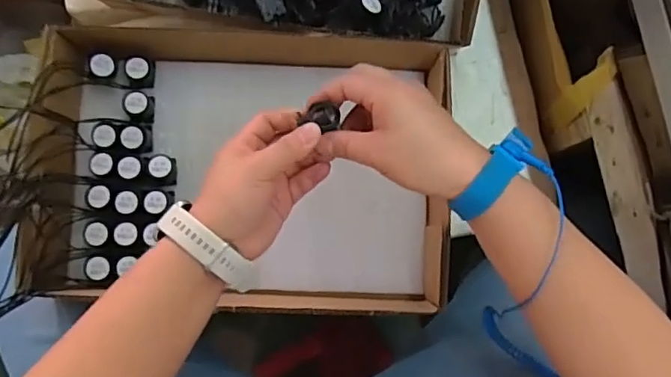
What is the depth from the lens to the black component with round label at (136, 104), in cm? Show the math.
Edge pixels: (121, 106), (154, 106)
Physical size across the line of sight ≈ 3.2 cm
Size in pixels = 154 − 121 = 33 px
Focal length ≈ 550 px
Distance from the camera = focal length × physical size ÷ size in pixels = 550 × 3.2 ÷ 33 = 53.3 cm
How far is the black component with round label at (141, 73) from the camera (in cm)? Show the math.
Edge pixels: (138, 55), (138, 88)
Physical size across the line of sight ≈ 3.1 cm
Size in pixels = 88 − 55 = 33 px
Distance from the camera = focal length × physical size ÷ size in pixels = 550 × 3.1 ÷ 33 = 51.7 cm
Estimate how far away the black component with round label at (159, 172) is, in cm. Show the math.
Edge pixels: (161, 154), (161, 185)
Physical size across the line of sight ≈ 3.0 cm
Size in pixels = 185 − 154 = 31 px
Distance from the camera = focal length × physical size ÷ size in pixels = 550 × 3.0 ÷ 31 = 53.2 cm
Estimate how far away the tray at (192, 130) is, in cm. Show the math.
Edge pixels: (21, 226), (446, 248)
Physical size across the line of sight ≈ 39.9 cm
Size in pixels = √((446 − 21)² + (248 − 226)²) = 426 px
Distance from the camera = focal length × physical size ÷ size in pixels = 550 × 39.9 ÷ 426 = 51.5 cm
